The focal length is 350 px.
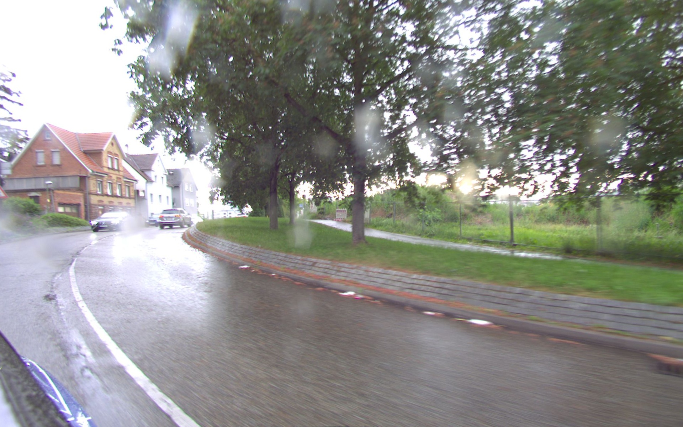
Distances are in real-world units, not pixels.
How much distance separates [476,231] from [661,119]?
9.05 m

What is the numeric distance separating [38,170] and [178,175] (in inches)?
1121

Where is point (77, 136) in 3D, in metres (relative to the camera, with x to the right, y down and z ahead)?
(-29.39, -8.36, 40.25)

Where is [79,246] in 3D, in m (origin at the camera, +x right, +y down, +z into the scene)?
(-11.06, 1.42, 15.27)

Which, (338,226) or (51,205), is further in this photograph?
(51,205)

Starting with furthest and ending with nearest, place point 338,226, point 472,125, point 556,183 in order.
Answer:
point 338,226
point 556,183
point 472,125

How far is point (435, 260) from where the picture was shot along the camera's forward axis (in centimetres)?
725

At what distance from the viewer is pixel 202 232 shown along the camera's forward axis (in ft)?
55.8

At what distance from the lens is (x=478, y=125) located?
7.55 meters

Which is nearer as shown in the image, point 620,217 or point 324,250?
point 324,250

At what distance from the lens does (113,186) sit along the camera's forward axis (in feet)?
134

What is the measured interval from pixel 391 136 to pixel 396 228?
14404mm

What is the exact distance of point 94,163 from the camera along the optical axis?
38703 millimetres

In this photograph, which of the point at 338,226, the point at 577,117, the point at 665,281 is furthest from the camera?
the point at 338,226

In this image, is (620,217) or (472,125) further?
(620,217)

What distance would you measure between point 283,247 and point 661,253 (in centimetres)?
1092

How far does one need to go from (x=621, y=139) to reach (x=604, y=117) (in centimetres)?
69

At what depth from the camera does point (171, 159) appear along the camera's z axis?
20.2m

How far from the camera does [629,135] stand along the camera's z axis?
29.0 feet

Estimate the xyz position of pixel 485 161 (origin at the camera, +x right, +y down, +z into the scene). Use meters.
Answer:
(2.79, -0.93, 6.63)

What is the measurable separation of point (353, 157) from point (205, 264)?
5.57 m

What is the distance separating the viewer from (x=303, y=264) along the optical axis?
8.60 meters

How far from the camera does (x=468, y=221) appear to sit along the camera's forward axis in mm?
22801
